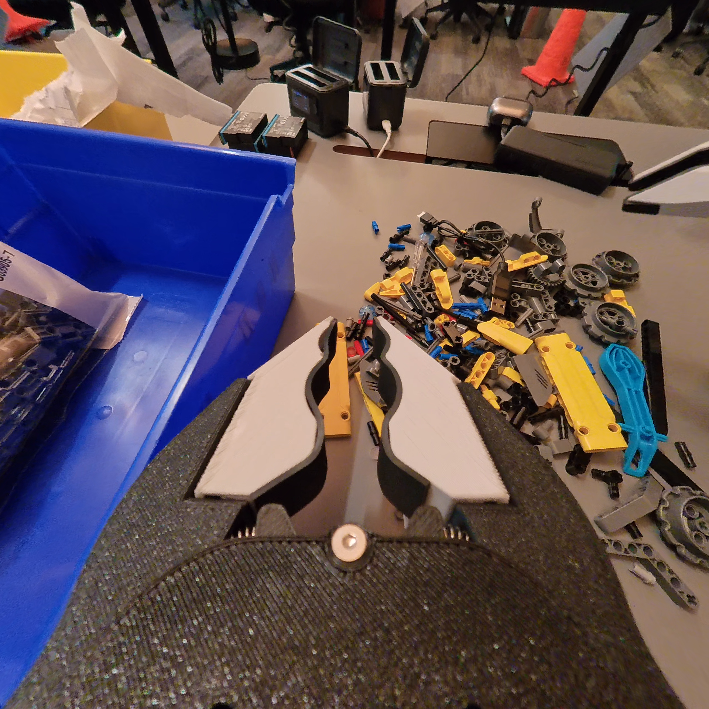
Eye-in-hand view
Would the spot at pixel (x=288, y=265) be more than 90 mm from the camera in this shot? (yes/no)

yes

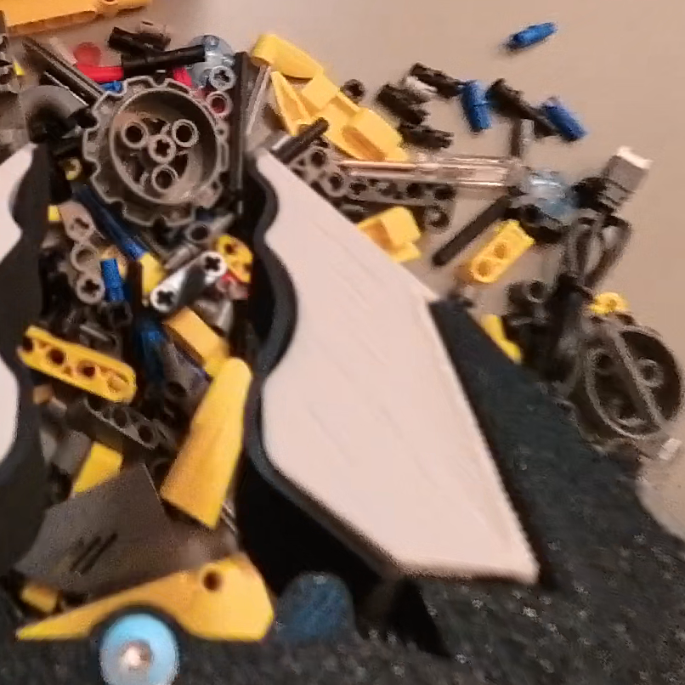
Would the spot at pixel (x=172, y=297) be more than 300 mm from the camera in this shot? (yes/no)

no

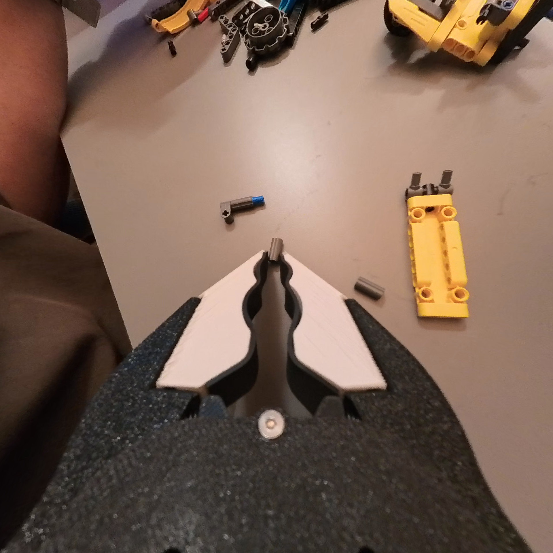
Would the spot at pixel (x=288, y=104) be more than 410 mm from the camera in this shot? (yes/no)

no

